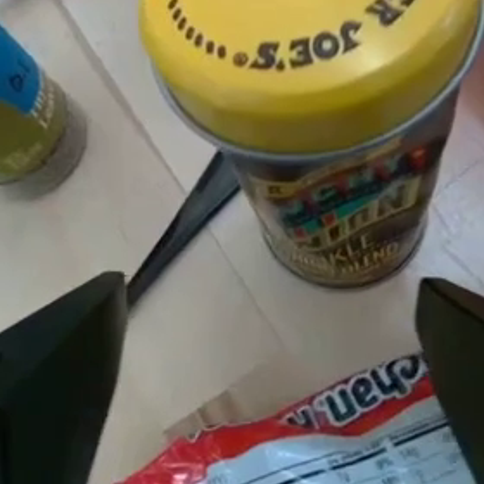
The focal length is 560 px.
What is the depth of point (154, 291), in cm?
17.9
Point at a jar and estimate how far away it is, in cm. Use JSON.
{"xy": [334, 95], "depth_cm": 6.7}
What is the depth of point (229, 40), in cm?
7.1
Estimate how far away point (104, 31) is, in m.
0.22
